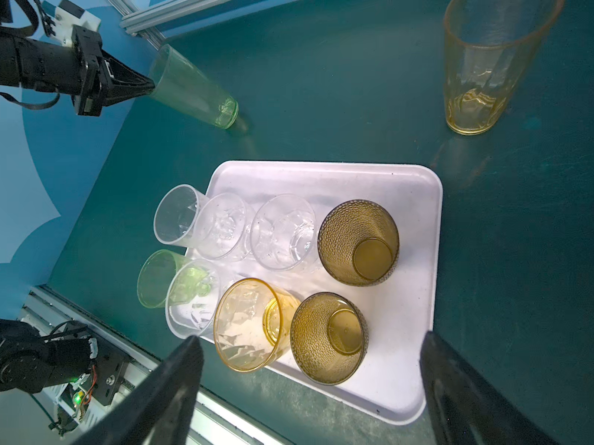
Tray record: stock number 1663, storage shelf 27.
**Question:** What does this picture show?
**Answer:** A wrist-camera view looks down on a dark green table where a pale tray holds clear, green, amber and brown cups, with two more cups off the tray and other robot arms at the left.

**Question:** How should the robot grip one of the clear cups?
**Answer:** Gently, by its sides or rim.

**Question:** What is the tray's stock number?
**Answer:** 1663

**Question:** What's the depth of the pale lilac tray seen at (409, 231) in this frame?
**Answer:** 30.9 centimetres.

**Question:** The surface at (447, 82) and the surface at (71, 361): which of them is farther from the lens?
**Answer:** The surface at (71, 361).

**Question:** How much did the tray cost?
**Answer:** Can't tell from the photo.

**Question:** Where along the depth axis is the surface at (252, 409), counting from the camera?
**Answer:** 33.0 centimetres.

